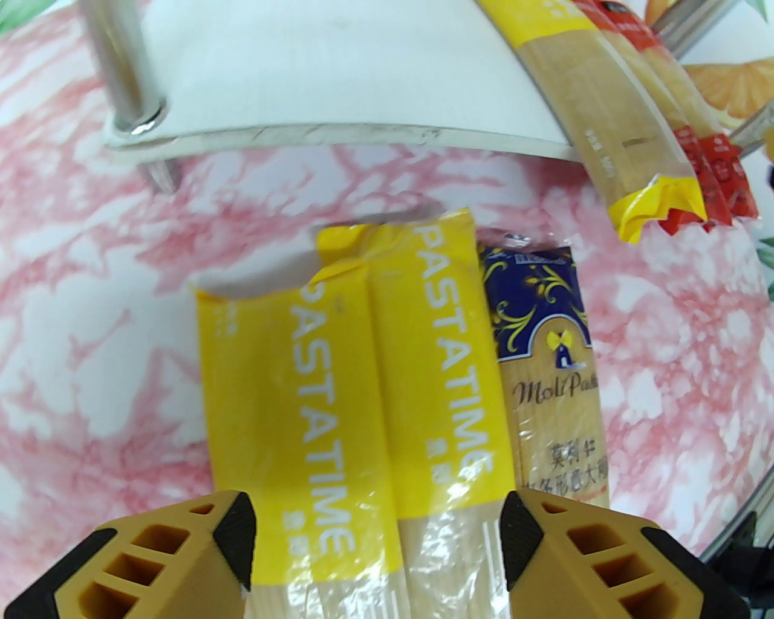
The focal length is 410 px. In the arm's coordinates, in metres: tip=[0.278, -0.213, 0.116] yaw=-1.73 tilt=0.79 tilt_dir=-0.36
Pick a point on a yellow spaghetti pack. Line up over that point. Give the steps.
Yellow spaghetti pack: at (288, 362)
Where the gripper would land: (318, 471)
Gap right in the picture ≈ -0.014 m
Gap up in the picture ≈ 0.048 m
Picture right, in the arm's axes = (cos(yaw), sin(yaw)) = (cos(-1.73), sin(-1.73)) = (-0.159, -0.987)
Picture up, in the arm's axes = (-sin(yaw), cos(yaw)) = (0.987, -0.159)
Move = gap right × picture right + gap up × picture up = -0.014 × (-0.159, -0.987) + 0.048 × (0.987, -0.159) = (0.050, 0.006) m
New position = tip + move = (0.278, -0.213) + (0.050, 0.006) = (0.328, -0.207) m
Length of the move = √(0.050² + 0.006²) = 0.050 m
Lined up before moving (within 0.02 m)? 0.050 ≥ 0.02, so no
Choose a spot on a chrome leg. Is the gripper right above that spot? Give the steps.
Chrome leg: at (113, 29)
Where the gripper would land: (318, 471)
Gap right in the picture ≈ -0.099 m
Gap up in the picture ≈ 0.149 m
Picture right, in the arm's axes = (cos(yaw), sin(yaw)) = (cos(-1.73), sin(-1.73)) = (-0.159, -0.987)
Picture up, in the arm's axes = (-sin(yaw), cos(yaw)) = (0.987, -0.159)
Move = gap right × picture right + gap up × picture up = -0.099 × (-0.159, -0.987) + 0.149 × (0.987, -0.159) = (0.163, 0.074) m
New position = tip + move = (0.278, -0.213) + (0.163, 0.074) = (0.441, -0.139) m
Length of the move = √(0.163² + 0.074²) = 0.179 m
Lined up (within 0.02 m)? 0.179 ≥ 0.02, so no
